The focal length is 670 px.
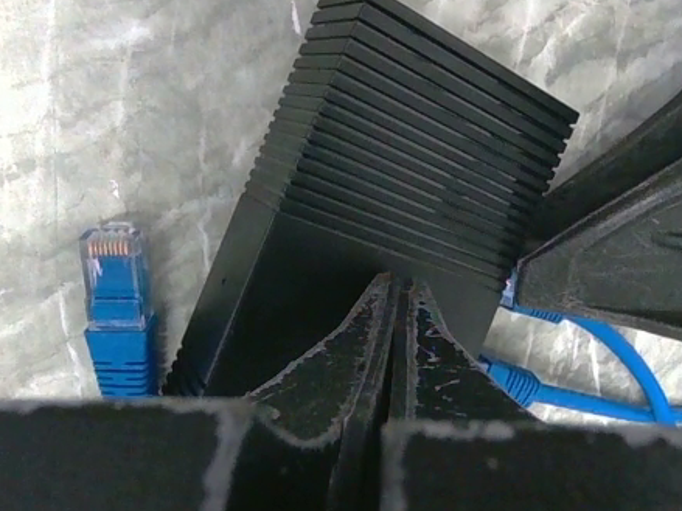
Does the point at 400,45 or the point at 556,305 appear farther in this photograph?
the point at 556,305

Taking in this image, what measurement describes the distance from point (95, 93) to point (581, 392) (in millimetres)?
173

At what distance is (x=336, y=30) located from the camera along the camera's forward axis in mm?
141

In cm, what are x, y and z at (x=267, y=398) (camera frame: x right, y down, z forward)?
(-0.8, 1.7, 8.4)

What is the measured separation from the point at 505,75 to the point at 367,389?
93 millimetres

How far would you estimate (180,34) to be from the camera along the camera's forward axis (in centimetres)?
15.3

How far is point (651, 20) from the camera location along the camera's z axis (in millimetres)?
196

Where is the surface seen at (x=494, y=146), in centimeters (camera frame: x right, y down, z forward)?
(3.7, -2.6, 15.4)

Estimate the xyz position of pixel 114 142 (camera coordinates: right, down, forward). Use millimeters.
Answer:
(-49, -25, 154)

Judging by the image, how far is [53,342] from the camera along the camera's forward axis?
0.161 m

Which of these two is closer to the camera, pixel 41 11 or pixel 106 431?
pixel 106 431

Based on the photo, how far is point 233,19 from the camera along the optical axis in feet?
0.510

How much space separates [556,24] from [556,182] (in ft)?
0.155

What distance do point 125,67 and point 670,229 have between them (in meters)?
0.130

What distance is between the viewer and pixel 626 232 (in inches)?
6.00

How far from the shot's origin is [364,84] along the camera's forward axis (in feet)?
0.456

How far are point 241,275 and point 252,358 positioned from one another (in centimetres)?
1.8

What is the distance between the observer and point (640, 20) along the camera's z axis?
19.4 cm

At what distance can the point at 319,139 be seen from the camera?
13.8 centimetres

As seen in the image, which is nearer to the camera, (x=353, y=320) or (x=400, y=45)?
(x=353, y=320)

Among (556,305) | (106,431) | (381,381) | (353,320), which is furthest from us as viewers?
(556,305)

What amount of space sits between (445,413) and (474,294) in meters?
0.089

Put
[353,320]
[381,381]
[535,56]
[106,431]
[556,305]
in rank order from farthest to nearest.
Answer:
[535,56] → [556,305] → [353,320] → [381,381] → [106,431]
